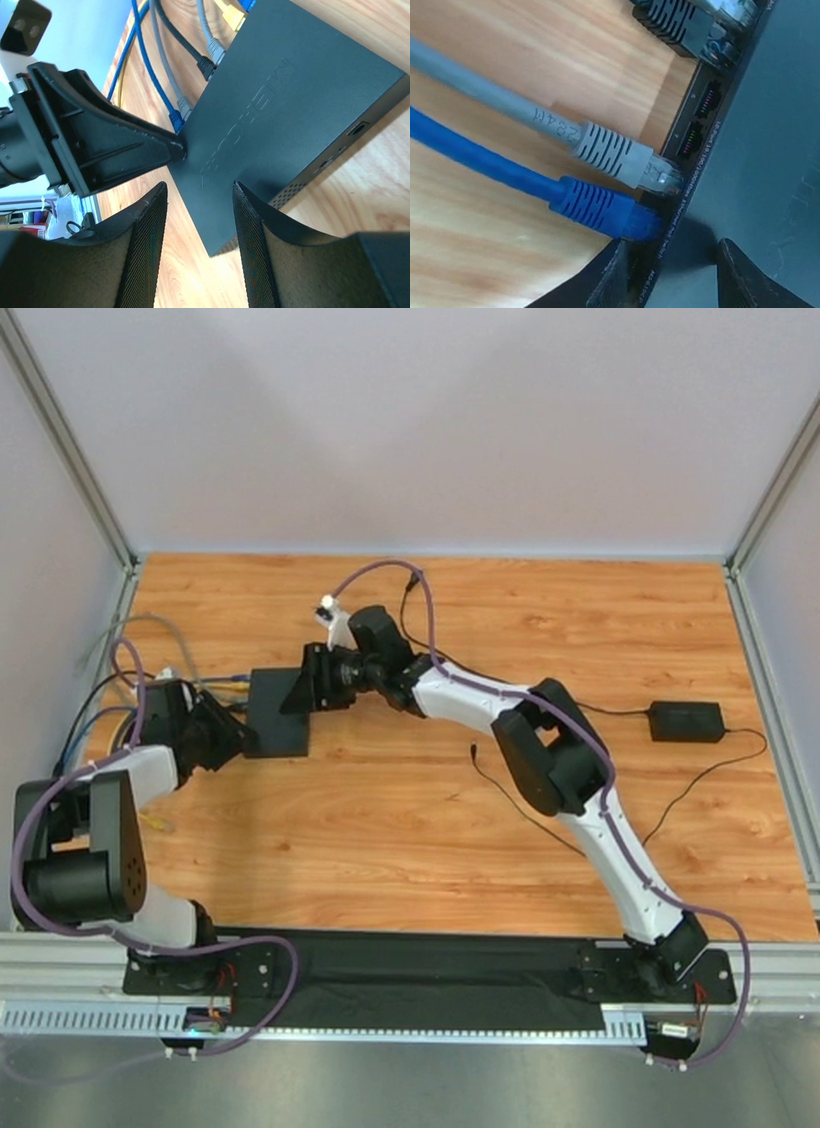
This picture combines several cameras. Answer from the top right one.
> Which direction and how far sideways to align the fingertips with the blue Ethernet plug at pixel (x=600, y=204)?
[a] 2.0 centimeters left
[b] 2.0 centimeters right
a
